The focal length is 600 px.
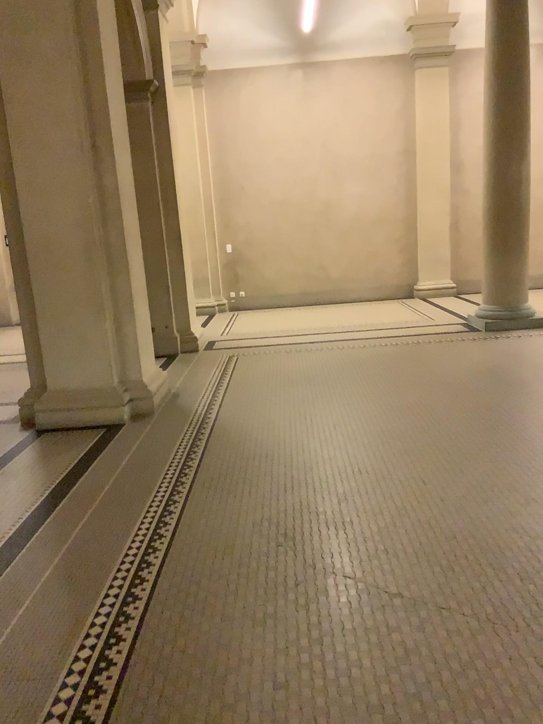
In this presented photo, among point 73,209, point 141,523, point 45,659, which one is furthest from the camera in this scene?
point 73,209

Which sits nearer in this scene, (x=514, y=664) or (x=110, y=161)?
(x=514, y=664)

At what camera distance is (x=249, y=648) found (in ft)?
6.68

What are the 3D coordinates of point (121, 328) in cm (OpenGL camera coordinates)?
(-121, 21, -488)

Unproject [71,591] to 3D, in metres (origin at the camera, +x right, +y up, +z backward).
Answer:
(-0.81, -0.96, -2.44)

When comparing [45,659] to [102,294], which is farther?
[102,294]

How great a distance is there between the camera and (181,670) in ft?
6.42

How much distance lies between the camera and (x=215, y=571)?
8.27ft

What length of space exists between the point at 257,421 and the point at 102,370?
1380 mm

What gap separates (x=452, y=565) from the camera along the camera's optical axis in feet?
7.95

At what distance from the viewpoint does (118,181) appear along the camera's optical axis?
4.70 metres

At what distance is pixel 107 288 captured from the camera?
4.81 metres

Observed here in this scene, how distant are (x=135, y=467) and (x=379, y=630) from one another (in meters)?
2.08

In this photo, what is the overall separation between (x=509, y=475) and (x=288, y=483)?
119cm

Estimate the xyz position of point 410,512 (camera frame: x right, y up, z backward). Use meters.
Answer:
(0.68, -0.76, -2.91)

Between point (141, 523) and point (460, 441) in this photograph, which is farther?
point (460, 441)

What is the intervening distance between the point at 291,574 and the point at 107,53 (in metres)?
3.99

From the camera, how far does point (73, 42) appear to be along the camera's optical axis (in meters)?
4.41

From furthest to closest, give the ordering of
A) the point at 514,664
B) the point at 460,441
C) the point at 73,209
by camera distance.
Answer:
the point at 73,209, the point at 460,441, the point at 514,664

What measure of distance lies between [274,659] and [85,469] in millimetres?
2163

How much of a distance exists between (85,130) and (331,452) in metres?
3.01

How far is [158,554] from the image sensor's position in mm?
2686

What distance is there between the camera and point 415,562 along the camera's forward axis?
2467 millimetres
